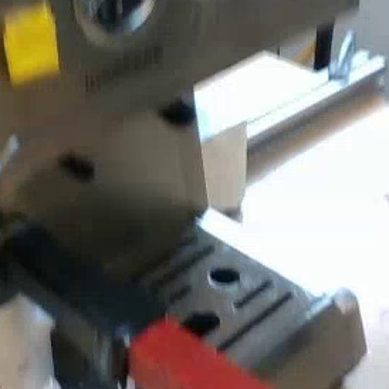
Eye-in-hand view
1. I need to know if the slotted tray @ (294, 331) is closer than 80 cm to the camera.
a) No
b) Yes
b
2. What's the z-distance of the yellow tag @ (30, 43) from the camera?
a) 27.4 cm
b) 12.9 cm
a
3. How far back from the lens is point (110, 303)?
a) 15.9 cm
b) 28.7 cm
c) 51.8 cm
b
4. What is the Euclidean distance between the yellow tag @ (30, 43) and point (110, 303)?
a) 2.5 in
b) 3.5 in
b
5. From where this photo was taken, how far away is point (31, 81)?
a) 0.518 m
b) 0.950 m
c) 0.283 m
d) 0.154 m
c
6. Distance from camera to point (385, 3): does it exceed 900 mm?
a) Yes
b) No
a
